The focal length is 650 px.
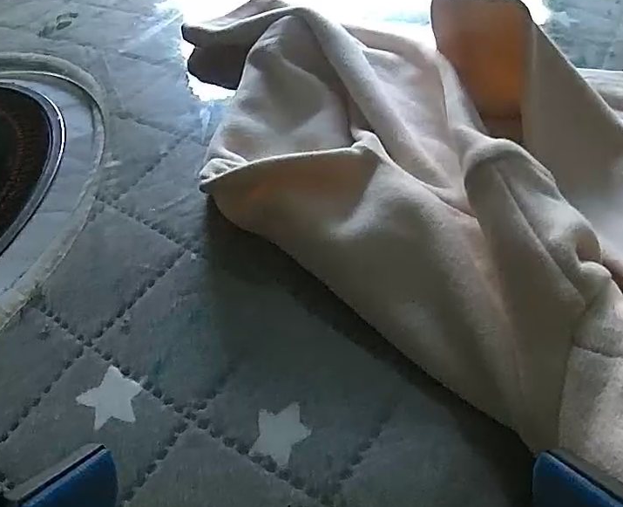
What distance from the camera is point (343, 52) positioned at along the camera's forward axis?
0.281m

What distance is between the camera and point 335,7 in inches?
15.31

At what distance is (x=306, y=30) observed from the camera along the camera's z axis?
29.7 centimetres

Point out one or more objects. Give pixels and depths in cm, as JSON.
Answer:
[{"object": "crumpled cream garment", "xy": [515, 221], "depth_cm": 17.4}]

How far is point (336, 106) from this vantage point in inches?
10.86

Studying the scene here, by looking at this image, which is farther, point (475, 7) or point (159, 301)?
point (475, 7)

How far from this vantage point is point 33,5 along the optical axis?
0.443 m

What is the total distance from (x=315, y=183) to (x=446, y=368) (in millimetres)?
79

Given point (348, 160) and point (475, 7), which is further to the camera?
point (475, 7)

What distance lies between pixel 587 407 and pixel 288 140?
17.5 centimetres

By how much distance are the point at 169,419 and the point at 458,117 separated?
0.135 meters

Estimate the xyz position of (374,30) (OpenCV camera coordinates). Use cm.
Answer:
(3.2, -11.8, 32.4)

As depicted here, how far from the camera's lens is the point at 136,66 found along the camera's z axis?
34.8 cm

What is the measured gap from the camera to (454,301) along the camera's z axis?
18.6 centimetres

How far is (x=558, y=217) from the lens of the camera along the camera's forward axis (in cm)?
17.5

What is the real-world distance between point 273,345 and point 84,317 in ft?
0.230

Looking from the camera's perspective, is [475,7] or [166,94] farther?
[166,94]

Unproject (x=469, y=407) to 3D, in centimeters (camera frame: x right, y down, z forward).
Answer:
(4.7, 4.5, 18.4)
